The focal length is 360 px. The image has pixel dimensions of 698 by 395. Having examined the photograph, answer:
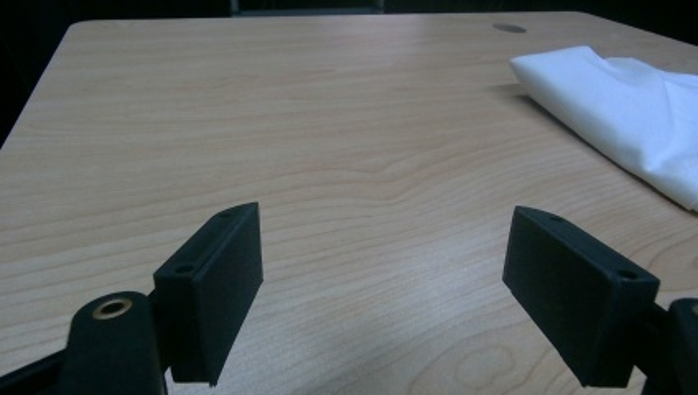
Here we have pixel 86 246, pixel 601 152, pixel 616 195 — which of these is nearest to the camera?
pixel 86 246

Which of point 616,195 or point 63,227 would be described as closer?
point 63,227

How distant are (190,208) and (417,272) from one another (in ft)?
0.381

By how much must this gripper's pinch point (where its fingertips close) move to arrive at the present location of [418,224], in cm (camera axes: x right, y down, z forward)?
(2.6, 0.6, 7.0)

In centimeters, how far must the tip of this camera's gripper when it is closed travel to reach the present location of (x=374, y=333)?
4.9

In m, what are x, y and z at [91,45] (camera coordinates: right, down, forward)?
(-0.249, -0.148, 0.342)

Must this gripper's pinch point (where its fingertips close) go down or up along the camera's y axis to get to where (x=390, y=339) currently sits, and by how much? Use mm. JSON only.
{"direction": "down", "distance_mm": 46}

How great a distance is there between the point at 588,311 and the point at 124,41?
432 millimetres

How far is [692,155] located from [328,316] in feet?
0.825

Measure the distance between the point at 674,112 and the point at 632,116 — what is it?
40 millimetres

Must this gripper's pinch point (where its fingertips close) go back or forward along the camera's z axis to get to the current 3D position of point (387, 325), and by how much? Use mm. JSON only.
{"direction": "forward", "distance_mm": 25}

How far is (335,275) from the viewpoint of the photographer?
155 mm

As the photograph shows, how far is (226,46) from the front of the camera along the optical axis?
14.40 inches

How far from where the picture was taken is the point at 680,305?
0.200ft

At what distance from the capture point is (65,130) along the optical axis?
22.6cm

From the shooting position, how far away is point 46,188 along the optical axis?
0.602ft

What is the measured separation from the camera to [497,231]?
7.24 inches

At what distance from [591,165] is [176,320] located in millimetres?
266

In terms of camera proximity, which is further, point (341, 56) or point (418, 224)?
point (341, 56)

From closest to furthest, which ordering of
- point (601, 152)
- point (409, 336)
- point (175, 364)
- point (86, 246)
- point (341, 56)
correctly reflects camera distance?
point (175, 364), point (409, 336), point (86, 246), point (601, 152), point (341, 56)

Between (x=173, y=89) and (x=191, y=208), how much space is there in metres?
0.149

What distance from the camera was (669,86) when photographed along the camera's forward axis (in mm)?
278

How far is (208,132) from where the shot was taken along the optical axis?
0.236 m

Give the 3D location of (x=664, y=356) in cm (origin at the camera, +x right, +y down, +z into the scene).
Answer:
(5.4, 2.7, 6.0)

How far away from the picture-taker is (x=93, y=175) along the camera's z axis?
7.65 inches

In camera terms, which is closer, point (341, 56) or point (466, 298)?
point (466, 298)

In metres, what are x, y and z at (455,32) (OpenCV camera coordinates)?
(0.143, -0.224, 0.480)
